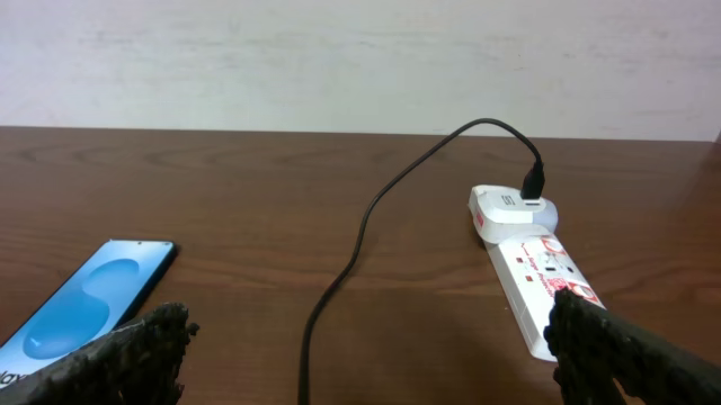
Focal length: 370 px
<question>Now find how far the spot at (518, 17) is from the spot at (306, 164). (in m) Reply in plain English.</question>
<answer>Approximately 0.361m.</answer>
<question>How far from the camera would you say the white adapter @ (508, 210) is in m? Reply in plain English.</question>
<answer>It's about 0.326m away.</answer>
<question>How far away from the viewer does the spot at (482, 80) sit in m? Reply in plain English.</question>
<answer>Maybe 0.553m.</answer>
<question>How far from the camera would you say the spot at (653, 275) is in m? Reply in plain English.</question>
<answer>I'd estimate 0.333m.</answer>
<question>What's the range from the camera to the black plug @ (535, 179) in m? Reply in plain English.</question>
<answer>Looks like 0.328m.</answer>
